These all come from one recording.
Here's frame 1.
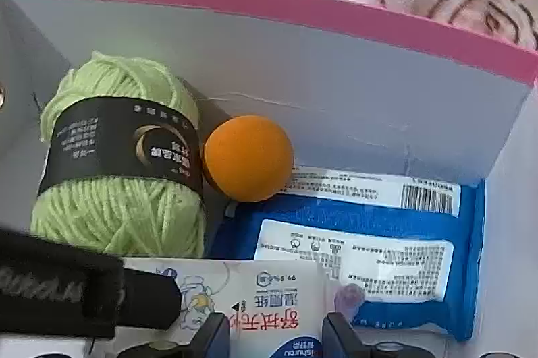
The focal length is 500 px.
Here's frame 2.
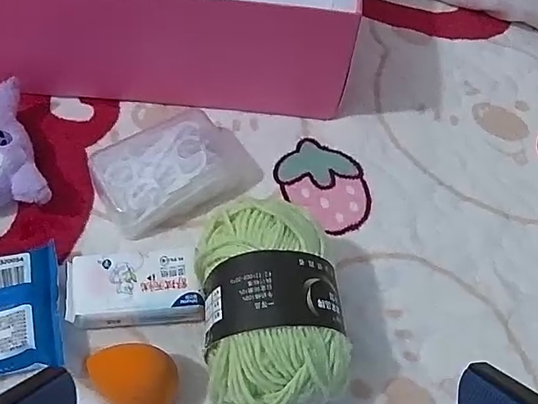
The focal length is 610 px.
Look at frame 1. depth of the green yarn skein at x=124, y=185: 16.7cm
